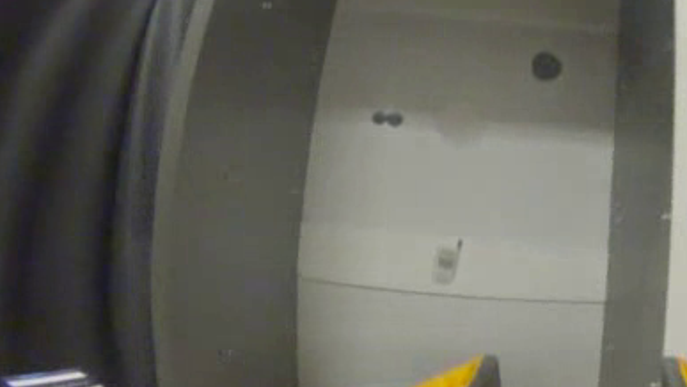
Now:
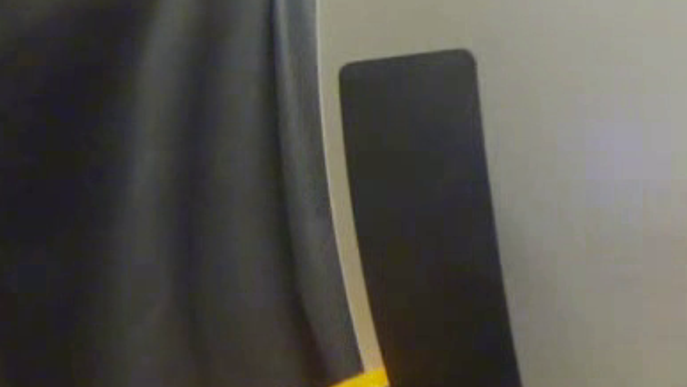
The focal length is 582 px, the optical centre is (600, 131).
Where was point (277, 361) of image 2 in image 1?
[80, 342]
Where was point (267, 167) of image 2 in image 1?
[100, 181]
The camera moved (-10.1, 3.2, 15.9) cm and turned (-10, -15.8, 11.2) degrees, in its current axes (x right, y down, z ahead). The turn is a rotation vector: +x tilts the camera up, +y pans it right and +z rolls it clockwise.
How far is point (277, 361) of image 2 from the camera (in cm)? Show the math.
Same point in image 1: (80, 342)
Lens distortion: too large to triangulate
Depth by eye ≈ 66.0 cm
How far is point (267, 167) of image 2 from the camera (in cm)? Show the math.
Same point in image 1: (100, 181)
Lens distortion: too large to triangulate
Depth by eye ≈ 71.1 cm
